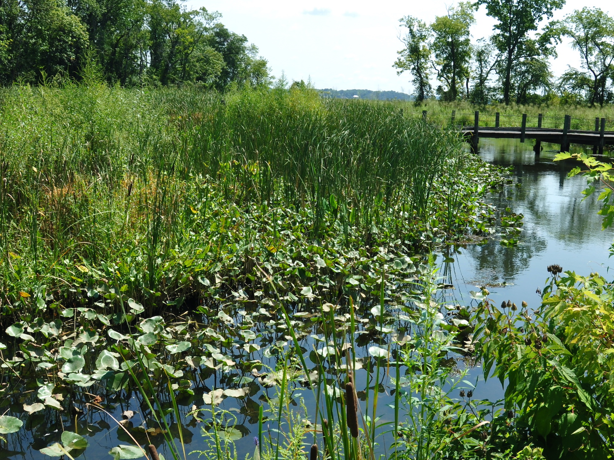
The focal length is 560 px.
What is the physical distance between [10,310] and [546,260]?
4.67 metres

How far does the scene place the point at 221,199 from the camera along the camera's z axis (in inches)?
206

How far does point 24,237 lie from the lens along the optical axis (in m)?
3.94

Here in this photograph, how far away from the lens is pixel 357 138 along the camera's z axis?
660 cm

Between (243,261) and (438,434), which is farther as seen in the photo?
(243,261)

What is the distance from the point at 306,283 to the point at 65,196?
1.86 meters

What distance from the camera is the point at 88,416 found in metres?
2.74

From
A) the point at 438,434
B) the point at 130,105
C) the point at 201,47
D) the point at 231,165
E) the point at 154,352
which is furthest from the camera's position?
the point at 201,47

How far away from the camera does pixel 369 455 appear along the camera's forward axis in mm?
1662

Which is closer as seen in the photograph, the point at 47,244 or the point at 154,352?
the point at 154,352

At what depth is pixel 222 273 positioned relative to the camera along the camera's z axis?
420 centimetres

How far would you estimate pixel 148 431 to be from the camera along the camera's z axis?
2.68 meters

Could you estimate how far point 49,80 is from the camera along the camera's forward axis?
41.7 feet

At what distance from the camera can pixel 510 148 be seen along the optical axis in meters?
20.3

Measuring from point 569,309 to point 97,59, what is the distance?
132ft

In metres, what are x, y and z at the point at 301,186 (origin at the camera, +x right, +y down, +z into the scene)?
(-0.05, -0.45, 5.86)

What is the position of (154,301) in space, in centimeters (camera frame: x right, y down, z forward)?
(-100, 48, 376)

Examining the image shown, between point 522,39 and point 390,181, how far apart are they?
117 feet

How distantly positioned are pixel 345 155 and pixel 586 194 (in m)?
4.34

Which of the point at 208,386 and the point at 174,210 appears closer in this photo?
the point at 208,386

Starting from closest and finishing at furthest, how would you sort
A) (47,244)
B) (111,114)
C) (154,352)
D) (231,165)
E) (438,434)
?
(438,434), (154,352), (47,244), (231,165), (111,114)

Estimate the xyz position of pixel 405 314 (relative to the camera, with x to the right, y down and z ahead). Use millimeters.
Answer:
(607, 525, 3370)

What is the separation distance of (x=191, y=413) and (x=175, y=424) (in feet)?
0.30
